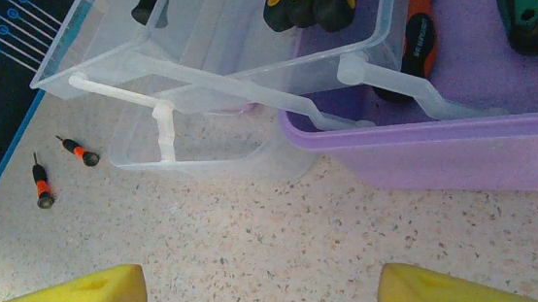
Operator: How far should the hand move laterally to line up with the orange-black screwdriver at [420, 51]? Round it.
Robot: 0.08 metres right.
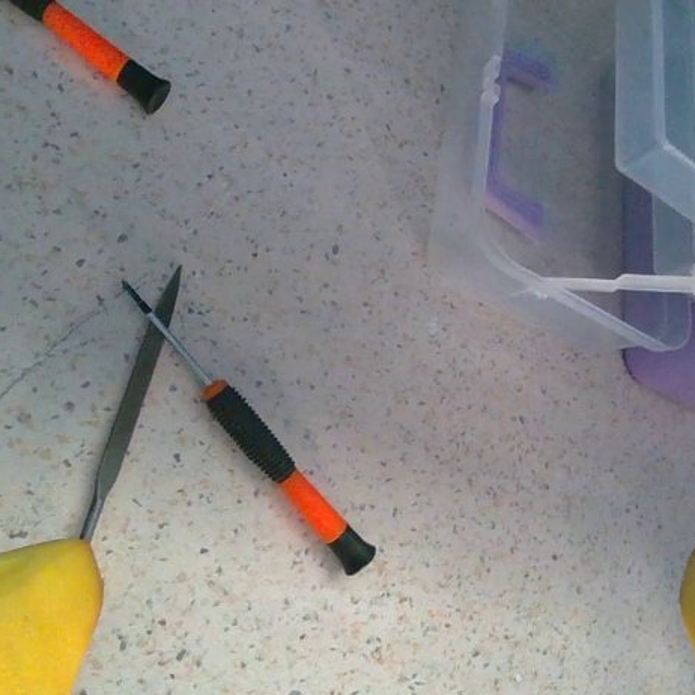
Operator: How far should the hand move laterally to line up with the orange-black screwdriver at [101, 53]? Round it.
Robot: 0.11 metres left.
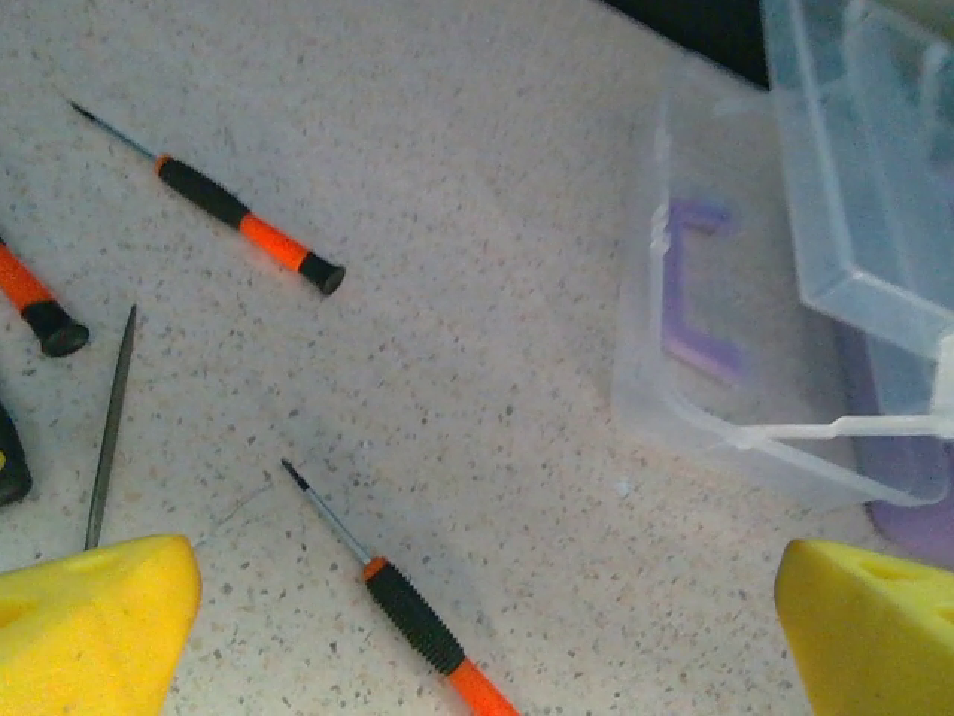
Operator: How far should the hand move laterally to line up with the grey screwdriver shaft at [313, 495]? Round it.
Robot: 0.06 metres left.
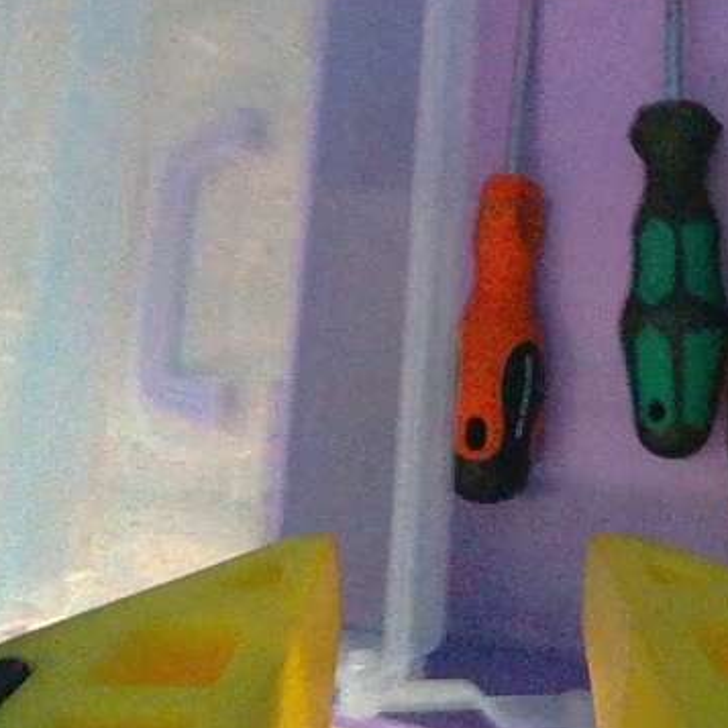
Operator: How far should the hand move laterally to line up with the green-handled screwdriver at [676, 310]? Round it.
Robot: 0.06 metres right.
